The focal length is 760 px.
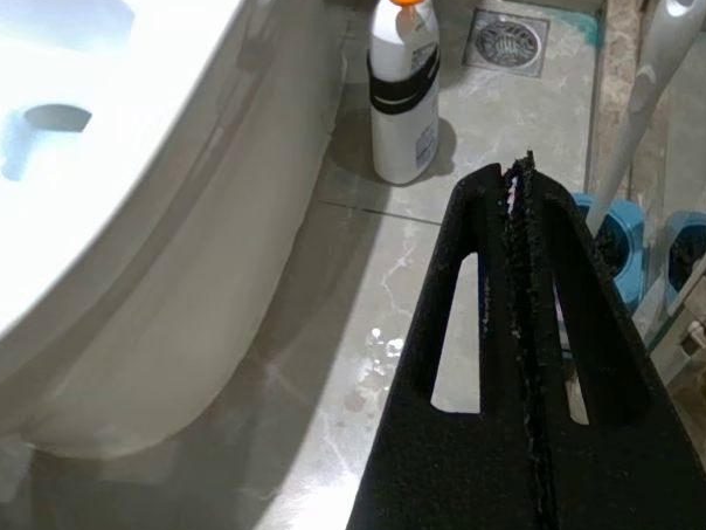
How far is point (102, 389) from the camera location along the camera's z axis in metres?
0.613

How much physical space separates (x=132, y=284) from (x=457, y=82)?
577mm

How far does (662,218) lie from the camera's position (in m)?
0.550

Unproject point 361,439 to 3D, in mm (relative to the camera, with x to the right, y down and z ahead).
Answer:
(9, 163, 727)

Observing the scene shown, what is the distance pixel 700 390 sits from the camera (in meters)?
0.706

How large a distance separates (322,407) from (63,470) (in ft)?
0.802

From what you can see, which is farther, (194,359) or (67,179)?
(194,359)

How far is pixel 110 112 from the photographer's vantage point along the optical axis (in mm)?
414

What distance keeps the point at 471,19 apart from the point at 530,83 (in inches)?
4.81

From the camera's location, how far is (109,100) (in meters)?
0.418

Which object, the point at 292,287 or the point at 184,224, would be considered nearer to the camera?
the point at 184,224

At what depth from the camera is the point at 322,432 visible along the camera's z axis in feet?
2.394

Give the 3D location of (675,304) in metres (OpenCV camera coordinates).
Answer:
(0.215, 0.026, 0.487)

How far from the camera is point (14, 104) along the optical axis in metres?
0.636

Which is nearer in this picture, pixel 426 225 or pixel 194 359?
pixel 194 359

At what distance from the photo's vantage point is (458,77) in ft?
2.991

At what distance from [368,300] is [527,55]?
388 millimetres

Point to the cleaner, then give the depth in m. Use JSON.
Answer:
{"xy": [402, 80], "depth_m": 0.689}
